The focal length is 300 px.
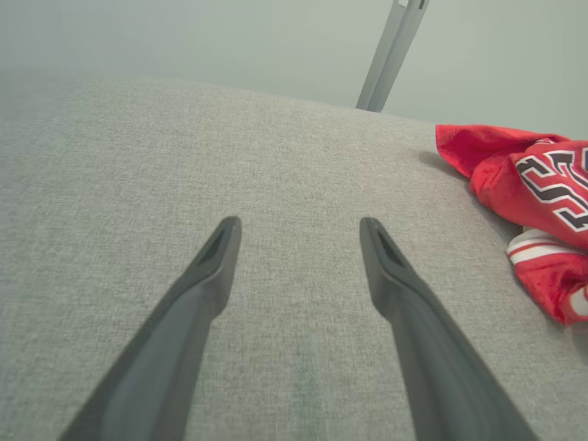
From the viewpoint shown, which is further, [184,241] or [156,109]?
[156,109]

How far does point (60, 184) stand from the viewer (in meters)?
0.184

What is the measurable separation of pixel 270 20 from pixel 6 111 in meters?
0.475

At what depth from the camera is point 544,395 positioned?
16.0 centimetres

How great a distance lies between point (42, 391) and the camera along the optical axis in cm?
11.4

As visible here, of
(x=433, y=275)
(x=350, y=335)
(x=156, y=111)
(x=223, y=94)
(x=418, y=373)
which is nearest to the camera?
(x=418, y=373)

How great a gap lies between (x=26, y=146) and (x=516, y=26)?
87.2 cm

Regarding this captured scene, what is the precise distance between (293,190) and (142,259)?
0.366 ft

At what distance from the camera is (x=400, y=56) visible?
25.12 inches

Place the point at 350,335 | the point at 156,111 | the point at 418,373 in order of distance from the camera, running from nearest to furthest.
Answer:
the point at 418,373 < the point at 350,335 < the point at 156,111

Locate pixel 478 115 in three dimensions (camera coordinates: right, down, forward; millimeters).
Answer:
(479, -273, 766)

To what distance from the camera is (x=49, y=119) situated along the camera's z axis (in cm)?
23.1

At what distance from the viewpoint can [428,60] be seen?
653mm

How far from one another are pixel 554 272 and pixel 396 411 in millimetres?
148

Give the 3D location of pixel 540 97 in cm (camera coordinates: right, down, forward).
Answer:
(63.8, -31.9, 75.2)

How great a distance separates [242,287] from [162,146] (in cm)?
13.8

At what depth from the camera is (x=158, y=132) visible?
24.2 cm

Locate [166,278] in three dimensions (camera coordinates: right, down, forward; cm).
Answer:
(-6.7, 3.0, 15.6)

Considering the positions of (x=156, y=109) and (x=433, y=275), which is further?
(x=156, y=109)

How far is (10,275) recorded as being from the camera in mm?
140

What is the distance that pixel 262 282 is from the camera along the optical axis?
166 millimetres

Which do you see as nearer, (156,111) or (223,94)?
(156,111)

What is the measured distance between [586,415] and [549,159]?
0.524 feet
